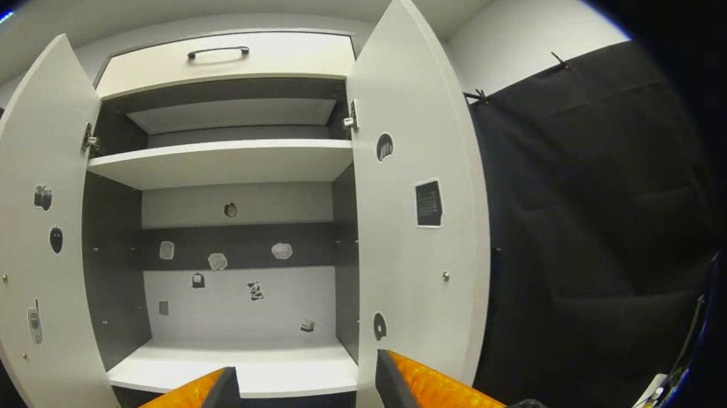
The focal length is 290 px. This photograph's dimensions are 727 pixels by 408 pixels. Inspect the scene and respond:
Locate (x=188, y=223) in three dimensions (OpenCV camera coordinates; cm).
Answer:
(-43.7, 4.3, 60.7)

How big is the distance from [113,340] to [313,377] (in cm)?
42.9

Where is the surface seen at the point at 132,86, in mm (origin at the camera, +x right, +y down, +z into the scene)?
(-395, -279, 345)

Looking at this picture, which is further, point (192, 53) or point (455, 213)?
point (192, 53)

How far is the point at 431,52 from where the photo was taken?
21.4cm

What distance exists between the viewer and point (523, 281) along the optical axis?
1003 mm

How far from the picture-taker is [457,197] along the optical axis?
20.7 cm

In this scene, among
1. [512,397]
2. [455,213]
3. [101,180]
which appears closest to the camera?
[455,213]

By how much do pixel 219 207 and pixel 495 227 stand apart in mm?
1083

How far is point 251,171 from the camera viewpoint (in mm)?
542

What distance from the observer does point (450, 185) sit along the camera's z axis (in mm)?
214

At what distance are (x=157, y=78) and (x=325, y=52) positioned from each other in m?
0.319

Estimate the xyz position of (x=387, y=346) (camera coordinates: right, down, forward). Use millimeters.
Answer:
(38, 198, 309)

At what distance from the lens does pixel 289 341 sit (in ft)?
2.024

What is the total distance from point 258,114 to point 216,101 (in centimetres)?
11.6

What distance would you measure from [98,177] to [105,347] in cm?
39.2

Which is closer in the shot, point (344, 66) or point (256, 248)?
point (344, 66)

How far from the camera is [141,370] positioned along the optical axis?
0.319 metres

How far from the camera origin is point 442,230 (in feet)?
0.737

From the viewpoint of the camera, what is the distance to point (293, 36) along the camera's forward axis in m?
0.471

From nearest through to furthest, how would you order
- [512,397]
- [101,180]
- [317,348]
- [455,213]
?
[455,213], [101,180], [317,348], [512,397]

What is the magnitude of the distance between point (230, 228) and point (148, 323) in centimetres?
37.6

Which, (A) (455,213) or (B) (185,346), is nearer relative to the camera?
(A) (455,213)
